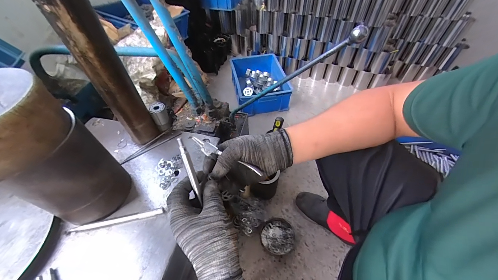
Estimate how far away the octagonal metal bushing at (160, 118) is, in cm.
52.2
